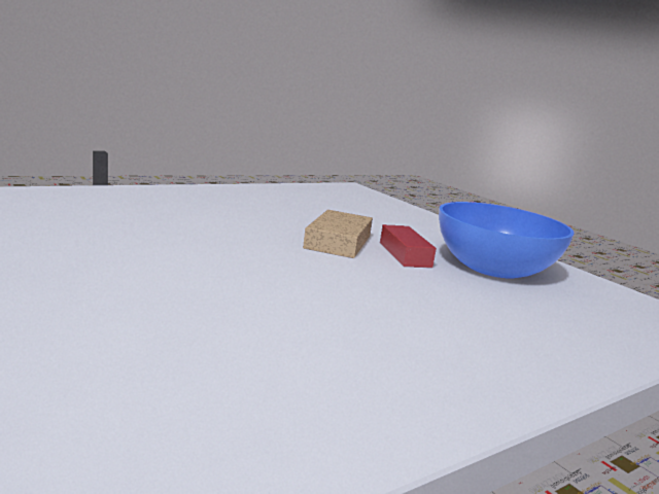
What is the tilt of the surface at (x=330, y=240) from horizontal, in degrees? 90
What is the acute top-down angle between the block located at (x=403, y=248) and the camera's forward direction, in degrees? 16
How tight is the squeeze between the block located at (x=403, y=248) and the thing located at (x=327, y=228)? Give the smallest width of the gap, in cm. 1.4
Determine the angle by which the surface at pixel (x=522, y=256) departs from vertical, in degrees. 22
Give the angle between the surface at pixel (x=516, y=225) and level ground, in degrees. 71
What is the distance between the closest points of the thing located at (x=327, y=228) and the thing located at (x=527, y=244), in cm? 7.4
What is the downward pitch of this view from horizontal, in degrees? 17
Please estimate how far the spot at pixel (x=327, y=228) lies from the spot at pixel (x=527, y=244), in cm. 18.8
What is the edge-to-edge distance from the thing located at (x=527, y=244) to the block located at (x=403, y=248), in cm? 1.5
